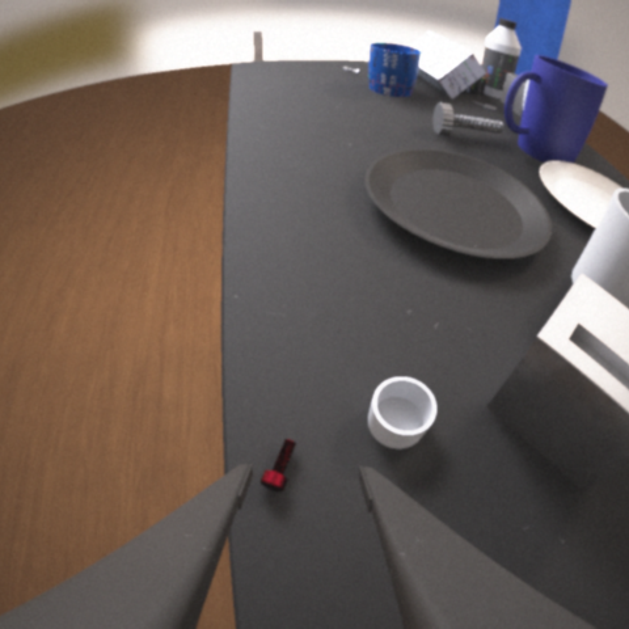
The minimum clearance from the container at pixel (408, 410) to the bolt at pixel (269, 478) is 38 millimeters.
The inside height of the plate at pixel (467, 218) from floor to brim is 12 millimeters.
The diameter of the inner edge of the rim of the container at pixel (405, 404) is 28 millimeters.
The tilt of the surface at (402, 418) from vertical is 90°.
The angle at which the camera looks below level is 49°.
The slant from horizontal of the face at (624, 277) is 90°.
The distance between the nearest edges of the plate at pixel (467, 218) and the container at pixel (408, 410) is 115 millimeters.
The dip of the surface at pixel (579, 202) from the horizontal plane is 0°.
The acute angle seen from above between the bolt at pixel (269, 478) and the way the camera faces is 16°.
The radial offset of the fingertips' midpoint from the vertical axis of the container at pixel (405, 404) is 65 millimeters.
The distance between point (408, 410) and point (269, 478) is 79 millimeters.
